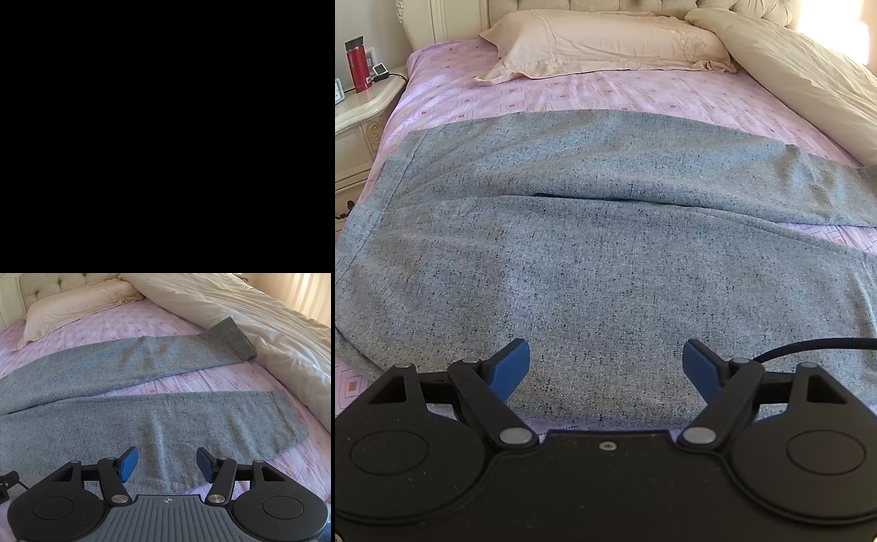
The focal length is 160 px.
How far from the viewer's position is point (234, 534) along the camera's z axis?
1.41 inches

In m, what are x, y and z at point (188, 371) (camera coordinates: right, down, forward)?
(0.050, -0.077, 0.343)

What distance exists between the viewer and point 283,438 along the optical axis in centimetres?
24.1

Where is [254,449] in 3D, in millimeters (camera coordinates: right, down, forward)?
(142, 67, 229)

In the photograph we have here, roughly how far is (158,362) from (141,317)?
295 millimetres

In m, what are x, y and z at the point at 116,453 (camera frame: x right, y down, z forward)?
(-0.073, 0.068, 0.230)

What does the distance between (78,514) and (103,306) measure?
816 mm

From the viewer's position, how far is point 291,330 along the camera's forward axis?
438 millimetres

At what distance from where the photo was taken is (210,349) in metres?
0.409

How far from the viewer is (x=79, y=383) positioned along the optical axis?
308 mm

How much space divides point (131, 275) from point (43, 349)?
58.6 centimetres

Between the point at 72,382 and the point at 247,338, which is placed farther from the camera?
the point at 247,338

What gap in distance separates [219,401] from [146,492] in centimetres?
20.0

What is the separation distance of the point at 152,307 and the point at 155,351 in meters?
0.368

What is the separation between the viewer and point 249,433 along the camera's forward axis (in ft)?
0.816

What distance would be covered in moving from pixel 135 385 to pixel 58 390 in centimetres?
16.3

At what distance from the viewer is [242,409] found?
0.921 ft

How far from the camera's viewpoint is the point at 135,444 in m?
0.239

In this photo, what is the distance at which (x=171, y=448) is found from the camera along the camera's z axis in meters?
0.236

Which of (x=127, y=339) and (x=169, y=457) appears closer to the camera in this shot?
(x=169, y=457)

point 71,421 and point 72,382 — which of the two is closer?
point 71,421

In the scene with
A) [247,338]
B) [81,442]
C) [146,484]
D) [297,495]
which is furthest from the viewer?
[247,338]

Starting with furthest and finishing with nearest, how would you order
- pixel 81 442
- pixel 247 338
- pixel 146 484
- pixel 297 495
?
1. pixel 247 338
2. pixel 81 442
3. pixel 146 484
4. pixel 297 495
